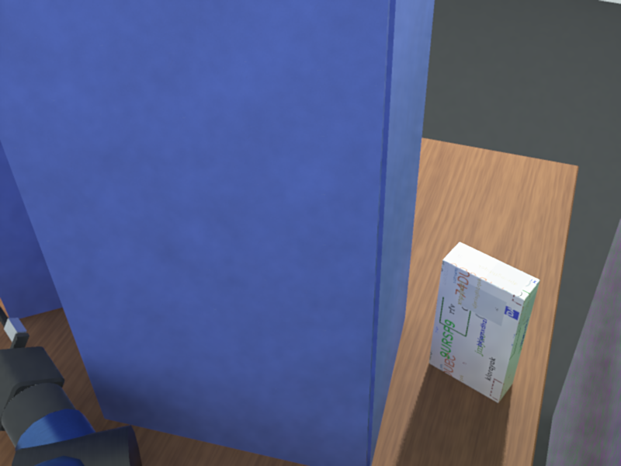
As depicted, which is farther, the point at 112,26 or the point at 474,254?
the point at 474,254

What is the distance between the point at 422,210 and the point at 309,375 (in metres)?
0.483

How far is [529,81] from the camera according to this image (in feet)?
8.724

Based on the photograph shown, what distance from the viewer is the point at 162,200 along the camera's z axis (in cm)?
59.3

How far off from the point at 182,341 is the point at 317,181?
0.860 ft

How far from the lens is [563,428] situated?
1374 millimetres

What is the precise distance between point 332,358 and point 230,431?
0.199m

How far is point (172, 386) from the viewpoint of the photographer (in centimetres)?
77.5

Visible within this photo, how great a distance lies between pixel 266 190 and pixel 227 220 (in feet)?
0.168

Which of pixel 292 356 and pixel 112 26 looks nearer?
pixel 112 26

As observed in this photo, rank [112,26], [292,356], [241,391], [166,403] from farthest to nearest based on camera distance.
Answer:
1. [166,403]
2. [241,391]
3. [292,356]
4. [112,26]

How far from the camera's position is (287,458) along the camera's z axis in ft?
2.666

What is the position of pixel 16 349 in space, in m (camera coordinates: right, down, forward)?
(-0.318, 0.126, 0.801)

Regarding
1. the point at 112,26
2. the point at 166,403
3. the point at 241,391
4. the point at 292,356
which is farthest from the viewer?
the point at 166,403

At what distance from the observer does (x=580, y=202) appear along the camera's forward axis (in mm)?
2165

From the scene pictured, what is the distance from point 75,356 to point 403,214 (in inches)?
18.78

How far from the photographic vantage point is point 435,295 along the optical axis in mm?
991

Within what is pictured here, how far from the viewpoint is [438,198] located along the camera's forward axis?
1139mm

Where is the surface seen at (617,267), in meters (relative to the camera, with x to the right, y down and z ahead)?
(0.476, 0.054, 1.147)

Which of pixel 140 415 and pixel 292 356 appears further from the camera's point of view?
pixel 140 415

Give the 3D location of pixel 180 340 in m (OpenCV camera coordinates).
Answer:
(-0.126, 0.104, 0.716)

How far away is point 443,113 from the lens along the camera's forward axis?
8.288 ft

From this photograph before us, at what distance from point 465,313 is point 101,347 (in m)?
0.390
